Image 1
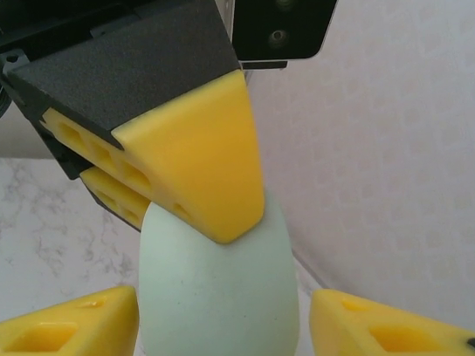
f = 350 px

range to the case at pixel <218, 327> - 8.3 cm
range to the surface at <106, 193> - 12.7 cm
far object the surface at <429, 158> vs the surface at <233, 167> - The surface at <429, 158>
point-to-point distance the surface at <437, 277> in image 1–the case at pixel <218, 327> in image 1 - 55.1 cm
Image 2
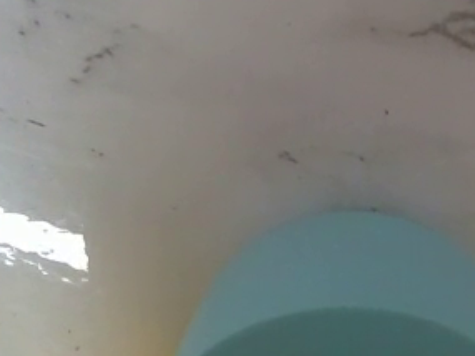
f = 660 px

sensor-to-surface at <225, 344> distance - 6.5 cm
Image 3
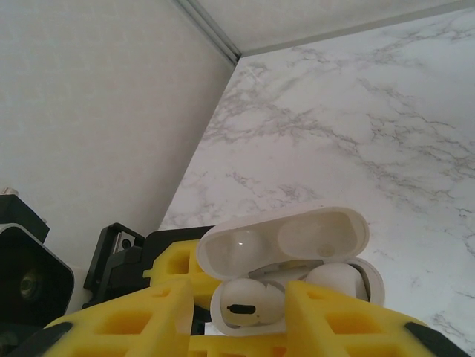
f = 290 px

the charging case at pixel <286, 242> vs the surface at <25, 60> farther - The surface at <25, 60>
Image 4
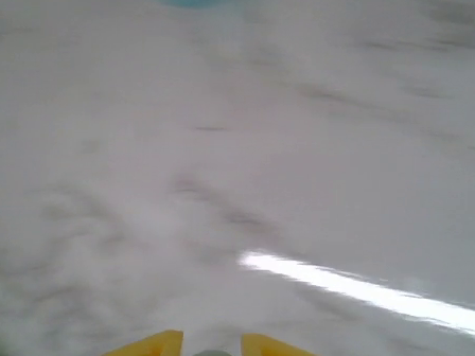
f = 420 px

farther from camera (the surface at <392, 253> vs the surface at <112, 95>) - The surface at <112, 95>
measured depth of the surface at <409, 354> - 19.8 cm
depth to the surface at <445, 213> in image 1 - 51.8 cm
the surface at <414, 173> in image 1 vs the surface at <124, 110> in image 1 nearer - The surface at <124, 110> in image 1
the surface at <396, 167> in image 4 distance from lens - 18.3 cm
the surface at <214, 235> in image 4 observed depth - 24.7 cm
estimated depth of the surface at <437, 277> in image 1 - 52.9 cm
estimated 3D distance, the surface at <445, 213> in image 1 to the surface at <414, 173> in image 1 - 7.4 cm
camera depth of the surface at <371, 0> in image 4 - 17.4 cm
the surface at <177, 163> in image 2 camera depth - 8.2 cm
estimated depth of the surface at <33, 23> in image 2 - 7.7 cm
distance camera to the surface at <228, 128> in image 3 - 68.2 cm
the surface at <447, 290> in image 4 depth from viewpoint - 18.2 cm
